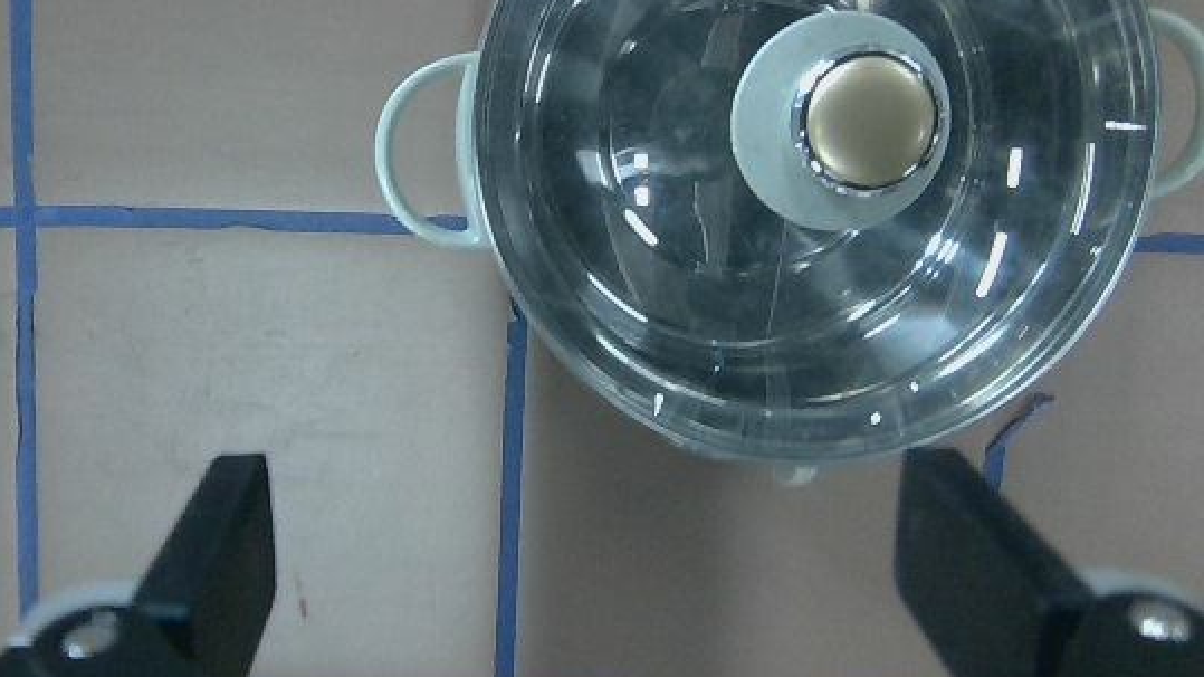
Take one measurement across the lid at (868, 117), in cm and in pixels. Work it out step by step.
Physical size ≈ 23.5 cm
Endpoints: (476, 117), (1153, 117)
Size in the image = 1153 − 476 = 677 px
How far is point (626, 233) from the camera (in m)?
0.46
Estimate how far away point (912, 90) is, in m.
0.30
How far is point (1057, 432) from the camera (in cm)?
51.5
